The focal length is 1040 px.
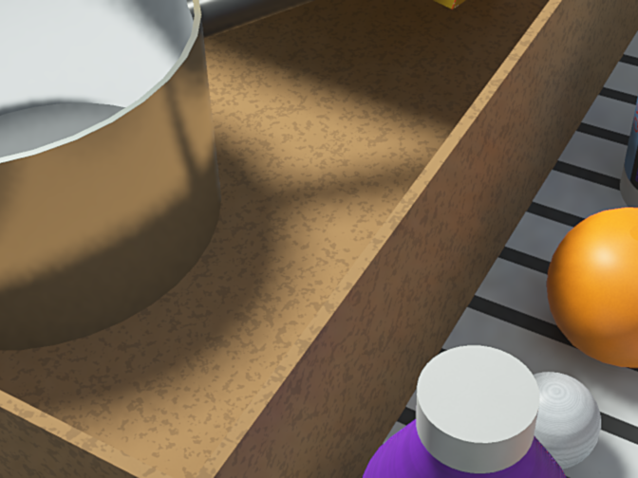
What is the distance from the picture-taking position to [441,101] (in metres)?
0.614

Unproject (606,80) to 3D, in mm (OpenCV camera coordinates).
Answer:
(171, -95, 624)

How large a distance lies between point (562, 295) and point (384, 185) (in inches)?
5.65

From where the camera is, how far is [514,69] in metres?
0.439

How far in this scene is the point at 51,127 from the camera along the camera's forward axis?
60.6 centimetres

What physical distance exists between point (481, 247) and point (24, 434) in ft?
0.797

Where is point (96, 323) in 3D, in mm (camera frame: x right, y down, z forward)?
(-106, 41, 491)

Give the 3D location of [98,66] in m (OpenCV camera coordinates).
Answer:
(-0.129, -0.101, 0.603)

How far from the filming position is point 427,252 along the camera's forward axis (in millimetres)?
414

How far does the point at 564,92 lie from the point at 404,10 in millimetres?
182

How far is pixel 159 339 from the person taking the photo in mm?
491

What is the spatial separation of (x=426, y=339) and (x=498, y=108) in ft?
0.342

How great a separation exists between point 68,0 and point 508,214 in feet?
0.885

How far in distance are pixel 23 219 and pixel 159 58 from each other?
173 millimetres

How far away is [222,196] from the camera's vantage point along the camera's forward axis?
56.2cm

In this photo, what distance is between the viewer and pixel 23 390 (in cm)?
47.2

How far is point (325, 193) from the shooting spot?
56.0 centimetres

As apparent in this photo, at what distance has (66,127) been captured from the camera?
60.6 cm
